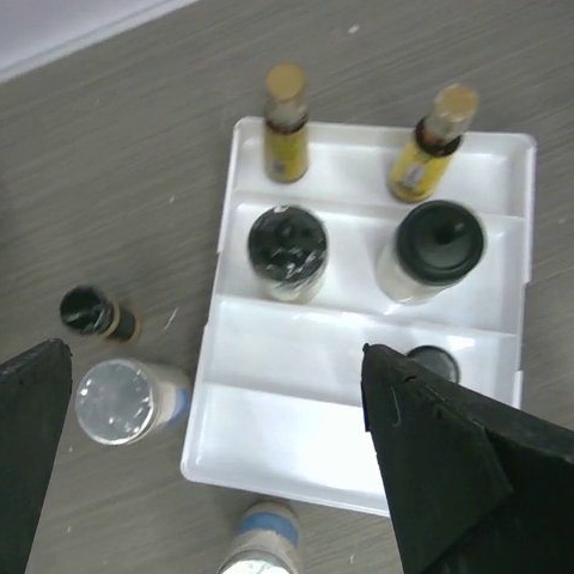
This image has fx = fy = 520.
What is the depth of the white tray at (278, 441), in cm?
45.0
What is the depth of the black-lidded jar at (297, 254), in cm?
39.3
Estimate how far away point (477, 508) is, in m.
0.08
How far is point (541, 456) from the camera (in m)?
0.07
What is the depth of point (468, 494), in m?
0.08
